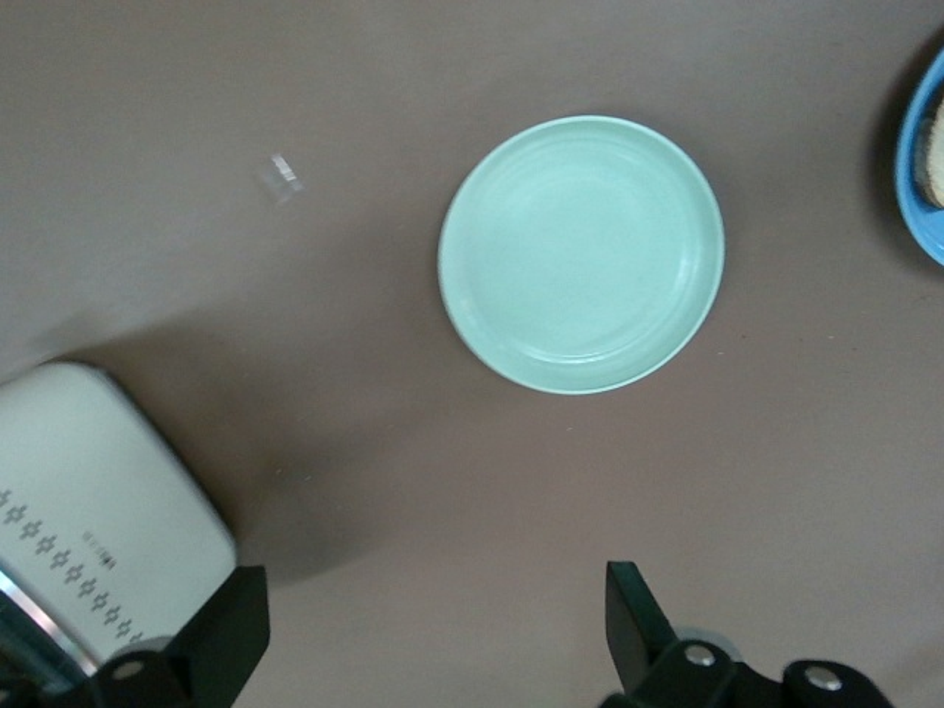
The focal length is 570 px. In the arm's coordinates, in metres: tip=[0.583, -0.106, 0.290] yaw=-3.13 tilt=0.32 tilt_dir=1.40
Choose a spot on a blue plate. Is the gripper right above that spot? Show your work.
Blue plate: at (581, 244)
Going straight down, the gripper lands at: (484, 291)
Offset right in the image ~ 0.072 m
Offset up in the image ~ 0.034 m
Image right, in the arm's axes = (cos(yaw), sin(yaw)) = (cos(-3.13), sin(-3.13)) = (-1.000, -0.012)
Image up, in the arm's axes = (-sin(yaw), cos(yaw)) = (0.012, -1.000)
Move = offset right * image right + offset up * image up = 0.072 * (-1.000, -0.012) + 0.034 * (0.012, -1.000) = (-0.072, -0.035) m
Goal = tip + move = (0.583, -0.106) + (-0.072, -0.035) = (0.511, -0.141) m
Distance to move = sqrt((-0.072)**2 + (-0.035)**2) = 0.080 m
Lined up (within 0.02 m)? 0.080 >= 0.02, so no
